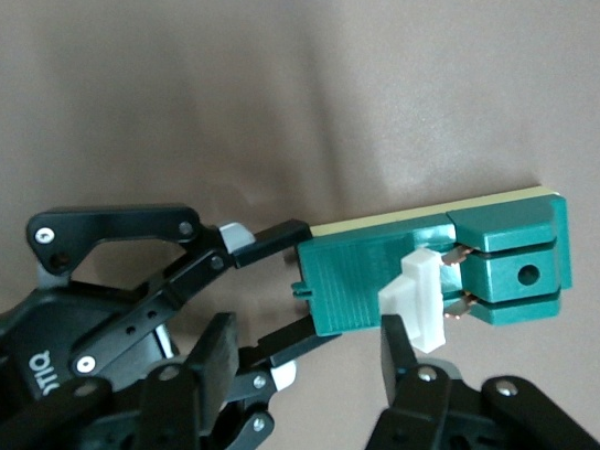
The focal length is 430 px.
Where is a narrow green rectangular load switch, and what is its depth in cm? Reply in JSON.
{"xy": [506, 239], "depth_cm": 16.5}
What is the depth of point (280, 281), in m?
0.217
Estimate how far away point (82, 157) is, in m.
0.206
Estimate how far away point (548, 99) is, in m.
0.202
